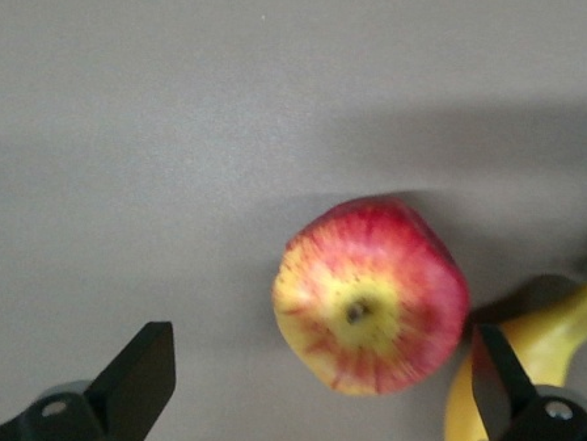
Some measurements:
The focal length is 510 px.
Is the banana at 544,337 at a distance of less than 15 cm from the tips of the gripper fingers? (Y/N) Y
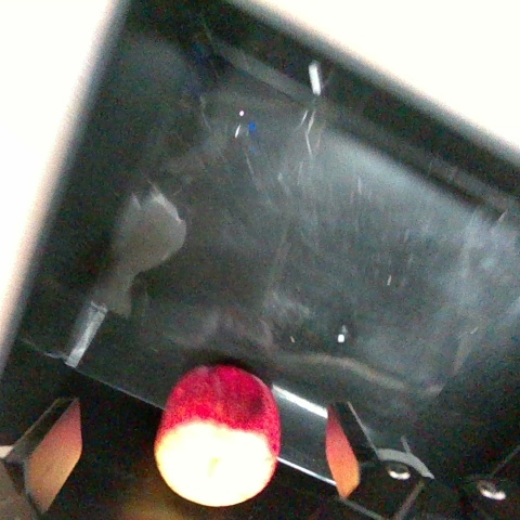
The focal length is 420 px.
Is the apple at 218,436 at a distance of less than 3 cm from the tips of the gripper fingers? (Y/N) N
